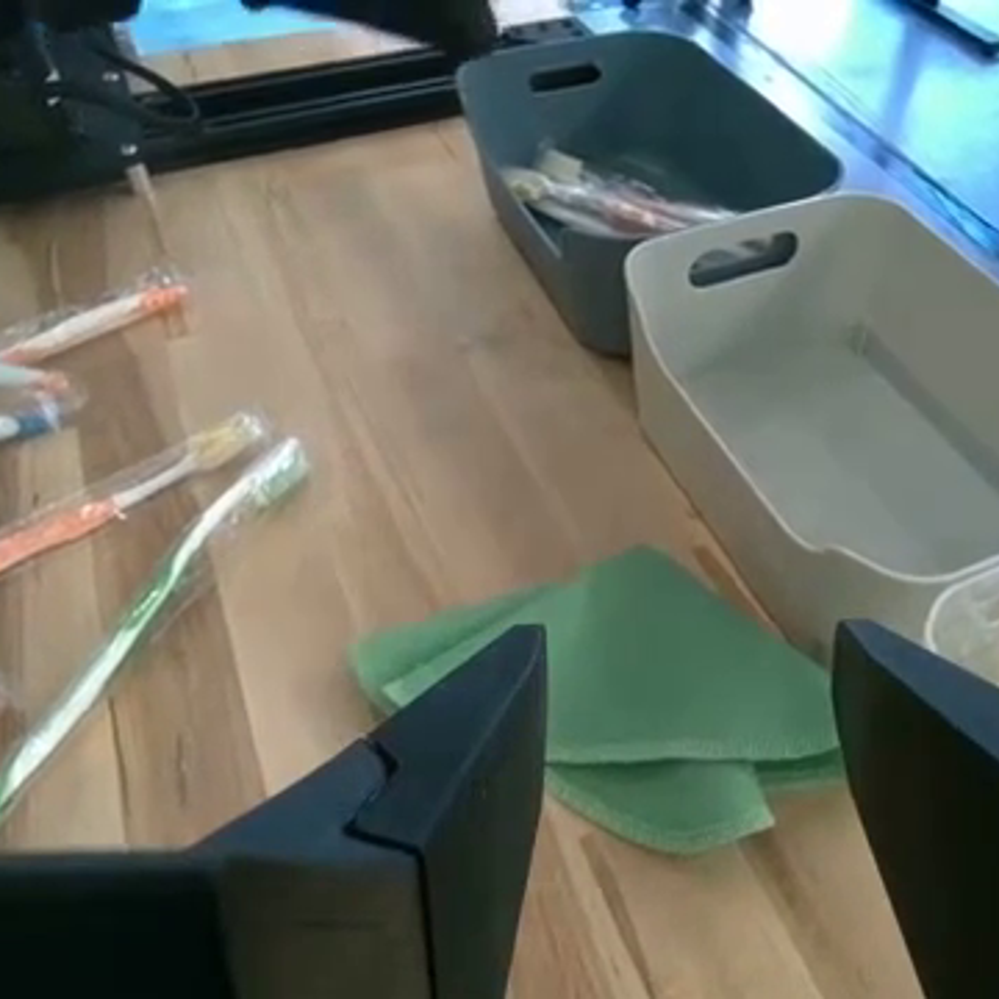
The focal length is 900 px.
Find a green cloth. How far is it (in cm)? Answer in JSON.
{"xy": [692, 725], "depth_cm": 29.2}
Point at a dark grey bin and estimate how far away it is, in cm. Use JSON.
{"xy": [622, 98], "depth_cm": 54.1}
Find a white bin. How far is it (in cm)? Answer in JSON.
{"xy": [889, 431], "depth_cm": 41.3}
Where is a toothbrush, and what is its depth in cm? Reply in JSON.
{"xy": [273, 475], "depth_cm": 37.7}
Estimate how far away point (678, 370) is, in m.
0.421
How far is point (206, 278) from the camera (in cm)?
48.1
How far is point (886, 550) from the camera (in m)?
0.369
